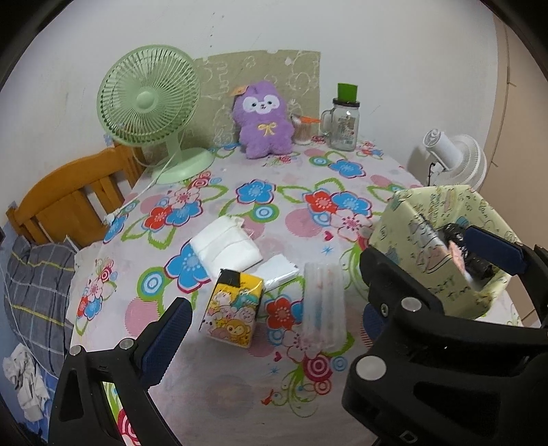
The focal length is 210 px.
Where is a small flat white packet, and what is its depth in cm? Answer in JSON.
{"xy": [277, 271], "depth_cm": 24.0}
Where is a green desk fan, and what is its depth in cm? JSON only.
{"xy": [151, 103], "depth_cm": 26.9}
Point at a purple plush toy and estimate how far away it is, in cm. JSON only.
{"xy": [262, 120], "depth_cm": 44.3}
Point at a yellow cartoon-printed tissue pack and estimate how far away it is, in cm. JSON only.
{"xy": [233, 307], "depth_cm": 19.5}
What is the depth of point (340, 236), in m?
0.296
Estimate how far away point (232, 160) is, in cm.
49.4
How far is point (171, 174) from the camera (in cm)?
43.4
